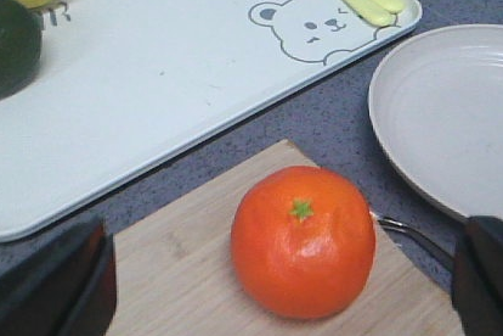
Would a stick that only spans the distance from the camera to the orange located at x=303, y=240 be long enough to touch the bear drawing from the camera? no
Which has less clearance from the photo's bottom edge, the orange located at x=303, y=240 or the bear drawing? the orange
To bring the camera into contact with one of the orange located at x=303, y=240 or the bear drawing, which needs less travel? the orange
